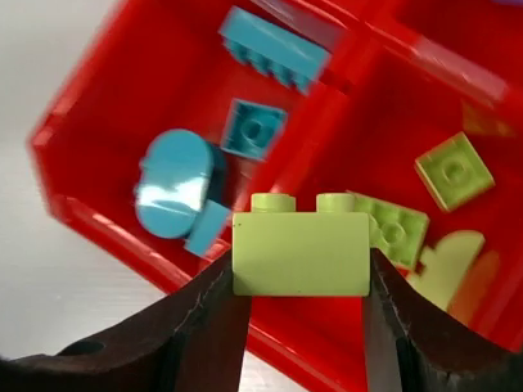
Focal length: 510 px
From the camera's view, a person staring at the yellow-green brick located at [289, 252] hears 'look at the green brick located at [455, 172]'. Which way do they turn, left or right?
(1) left
(2) right
2
Would pulling the green brick located at [455, 172] to the left bring it closer to the centre of the photo?
(1) no
(2) yes
2
For an observer way out past the green brick located at [455, 172] and the yellow-green brick located at [289, 252], facing the camera, which would be the foreground object, the yellow-green brick located at [289, 252] or the green brick located at [455, 172]?
(1) the yellow-green brick
(2) the green brick
2
